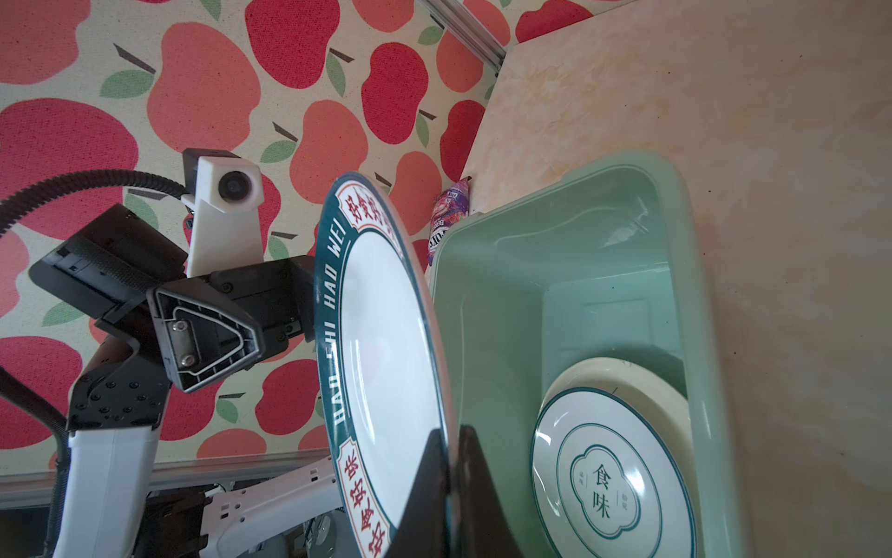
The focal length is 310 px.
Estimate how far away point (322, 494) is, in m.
0.410
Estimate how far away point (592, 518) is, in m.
0.344
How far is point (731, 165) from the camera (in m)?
0.332
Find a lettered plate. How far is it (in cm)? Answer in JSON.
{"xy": [608, 483], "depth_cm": 33.7}
